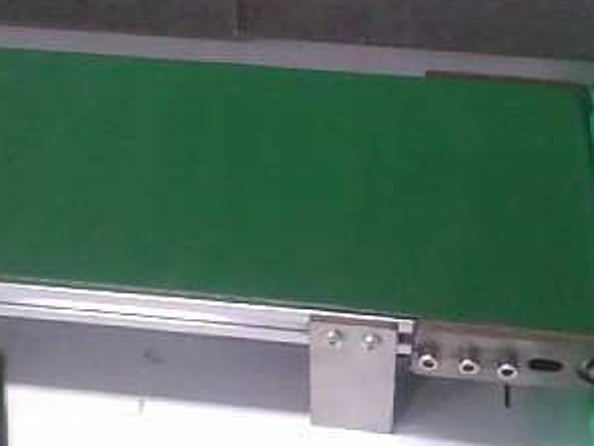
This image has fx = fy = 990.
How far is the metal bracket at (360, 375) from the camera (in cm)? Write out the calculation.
Physical size ≈ 3.4 cm
Endpoints: (309, 372), (395, 377)
Size in the image = √((395 − 309)² + (377 − 372)²) = 86 px
Depth = focal length × physical size ÷ size in the image = 990 × 3.4 ÷ 86 = 39.1 cm
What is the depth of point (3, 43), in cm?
56.6
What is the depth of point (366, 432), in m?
0.412
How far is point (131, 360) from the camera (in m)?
0.443
